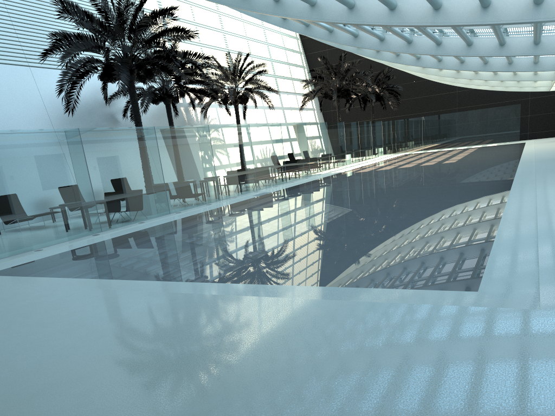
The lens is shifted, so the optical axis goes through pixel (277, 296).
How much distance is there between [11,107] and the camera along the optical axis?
56.9 feet

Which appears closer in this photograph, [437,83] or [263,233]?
[263,233]

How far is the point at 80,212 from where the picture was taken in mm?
12019

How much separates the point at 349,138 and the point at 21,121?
18686 millimetres

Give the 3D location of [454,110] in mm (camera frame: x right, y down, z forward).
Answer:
(14198, -14861, 37912)

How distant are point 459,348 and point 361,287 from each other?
6.62 ft

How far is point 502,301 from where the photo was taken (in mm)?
4526

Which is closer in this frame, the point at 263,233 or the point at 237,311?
the point at 237,311

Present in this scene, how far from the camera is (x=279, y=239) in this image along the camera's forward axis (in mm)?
8953

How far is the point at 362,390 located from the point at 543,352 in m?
1.37

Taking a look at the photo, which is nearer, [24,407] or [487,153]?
[24,407]

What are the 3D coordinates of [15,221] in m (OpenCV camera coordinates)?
(-5.82, -1.65, 10.52)

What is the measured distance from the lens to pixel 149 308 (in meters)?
5.53

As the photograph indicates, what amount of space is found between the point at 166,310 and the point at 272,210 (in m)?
8.30

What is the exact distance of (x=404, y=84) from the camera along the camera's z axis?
39.0 metres

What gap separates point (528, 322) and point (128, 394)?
3.26 m

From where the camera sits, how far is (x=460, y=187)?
44.2 ft

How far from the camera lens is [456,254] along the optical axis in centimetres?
646

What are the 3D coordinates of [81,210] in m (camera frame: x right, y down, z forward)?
(-5.00, -2.16, 12.03)

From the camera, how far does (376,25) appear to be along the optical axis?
35.1 ft

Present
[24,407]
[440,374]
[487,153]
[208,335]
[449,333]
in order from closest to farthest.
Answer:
[440,374] → [24,407] → [449,333] → [208,335] → [487,153]

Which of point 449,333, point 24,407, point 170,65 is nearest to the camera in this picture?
point 24,407

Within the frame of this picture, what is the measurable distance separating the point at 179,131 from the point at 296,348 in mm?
13090
